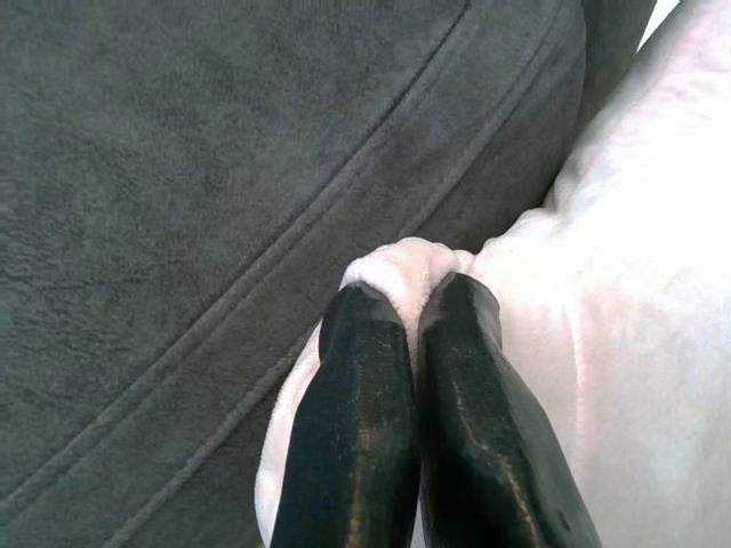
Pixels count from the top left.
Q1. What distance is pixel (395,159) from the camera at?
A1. It's about 6.9in away.

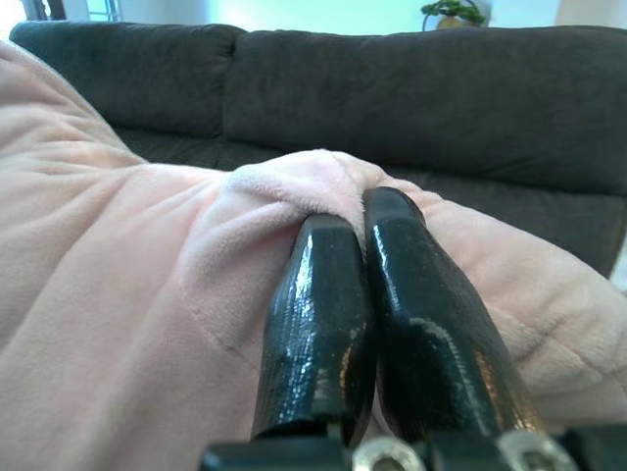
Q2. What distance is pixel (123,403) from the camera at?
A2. It's about 3.4in away.

